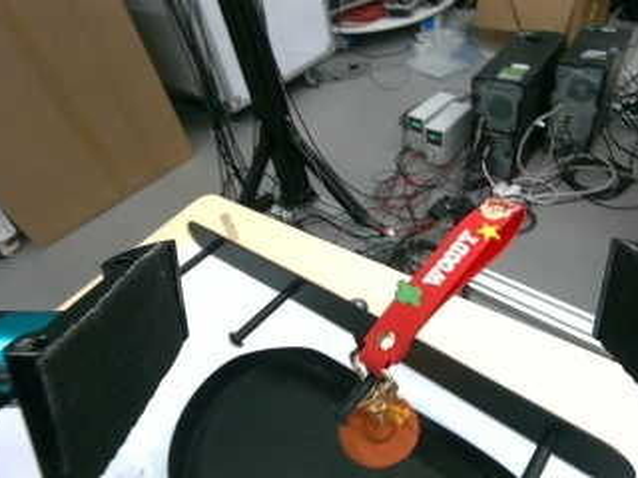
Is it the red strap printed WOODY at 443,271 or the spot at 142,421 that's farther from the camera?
The spot at 142,421

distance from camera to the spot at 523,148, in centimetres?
143.4 centimetres

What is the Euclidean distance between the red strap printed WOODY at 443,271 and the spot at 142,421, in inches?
13.0 inches

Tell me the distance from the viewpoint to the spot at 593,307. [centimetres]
106.3 centimetres

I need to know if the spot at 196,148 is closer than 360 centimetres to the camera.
Yes

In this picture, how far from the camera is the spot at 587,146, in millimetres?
1419 millimetres

